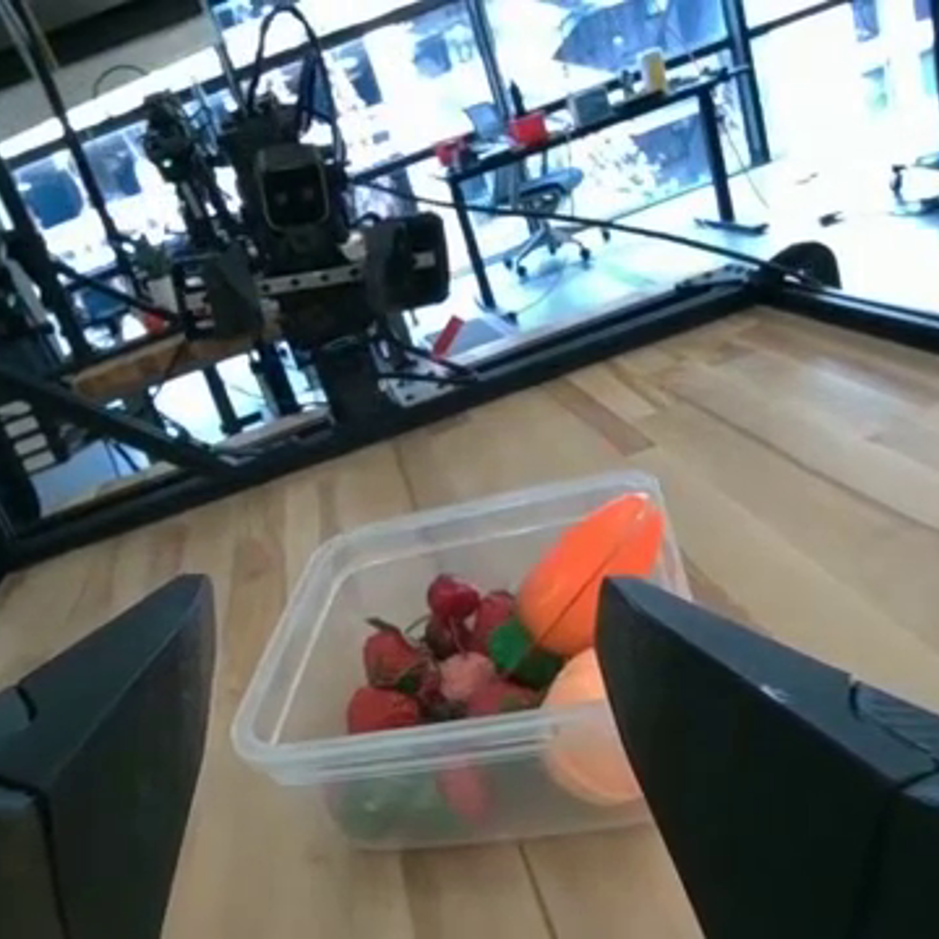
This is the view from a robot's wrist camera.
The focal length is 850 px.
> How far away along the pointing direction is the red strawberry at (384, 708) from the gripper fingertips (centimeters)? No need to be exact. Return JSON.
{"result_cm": 19}
